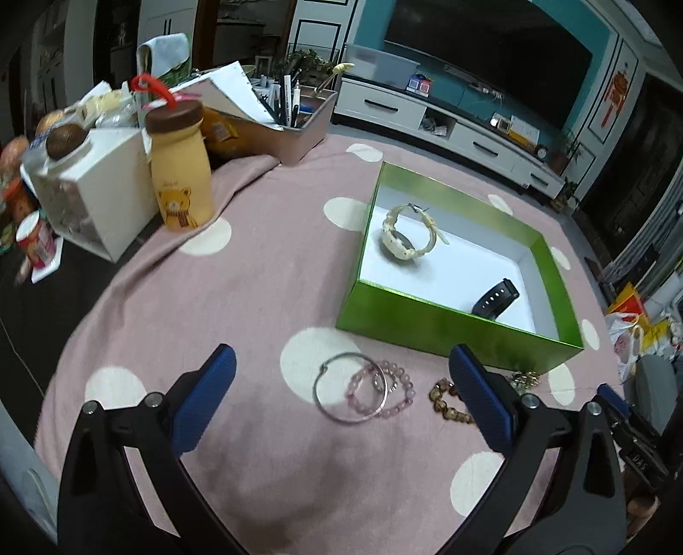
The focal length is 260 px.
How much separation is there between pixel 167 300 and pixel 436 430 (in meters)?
0.272

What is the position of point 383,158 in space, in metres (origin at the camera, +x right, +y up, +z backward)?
(0.082, 0.218, -0.474)

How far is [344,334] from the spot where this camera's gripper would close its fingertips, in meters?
0.105

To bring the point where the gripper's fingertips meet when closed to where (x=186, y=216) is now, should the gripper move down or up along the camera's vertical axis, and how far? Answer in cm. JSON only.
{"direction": "up", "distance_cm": 9.5}

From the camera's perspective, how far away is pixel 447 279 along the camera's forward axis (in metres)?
0.305

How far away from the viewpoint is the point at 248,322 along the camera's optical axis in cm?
21.8

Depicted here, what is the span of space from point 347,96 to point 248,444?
1.873 meters

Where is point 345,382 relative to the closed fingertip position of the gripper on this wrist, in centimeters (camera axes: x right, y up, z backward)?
(0.4, -5.8, -7.4)

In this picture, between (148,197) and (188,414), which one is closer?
(188,414)

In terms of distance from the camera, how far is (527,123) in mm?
1545

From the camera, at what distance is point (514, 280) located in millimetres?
339

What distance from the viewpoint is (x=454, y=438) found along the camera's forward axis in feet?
0.608

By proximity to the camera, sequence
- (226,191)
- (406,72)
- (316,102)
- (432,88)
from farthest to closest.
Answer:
(432,88) > (406,72) > (316,102) > (226,191)

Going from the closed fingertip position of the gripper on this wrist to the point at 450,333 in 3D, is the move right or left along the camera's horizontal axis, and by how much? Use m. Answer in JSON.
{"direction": "right", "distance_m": 0.093}

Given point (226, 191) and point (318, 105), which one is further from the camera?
point (318, 105)

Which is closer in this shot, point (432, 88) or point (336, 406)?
point (336, 406)

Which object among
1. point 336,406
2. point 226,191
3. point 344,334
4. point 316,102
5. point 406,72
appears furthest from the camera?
point 406,72

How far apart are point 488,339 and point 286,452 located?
0.191 meters

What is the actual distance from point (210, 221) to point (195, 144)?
9.6 centimetres

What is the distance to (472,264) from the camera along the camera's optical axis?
0.336 m

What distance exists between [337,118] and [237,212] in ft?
5.568

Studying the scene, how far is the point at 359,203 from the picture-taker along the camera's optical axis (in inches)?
14.39

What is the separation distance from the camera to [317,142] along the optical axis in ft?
1.495

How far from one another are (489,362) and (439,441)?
10.1cm

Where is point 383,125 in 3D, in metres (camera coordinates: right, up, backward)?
(0.294, 1.024, -1.637)

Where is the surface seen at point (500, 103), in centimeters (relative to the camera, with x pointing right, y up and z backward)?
(128.4, 134.7, -150.8)

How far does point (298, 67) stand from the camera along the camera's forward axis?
36.2cm
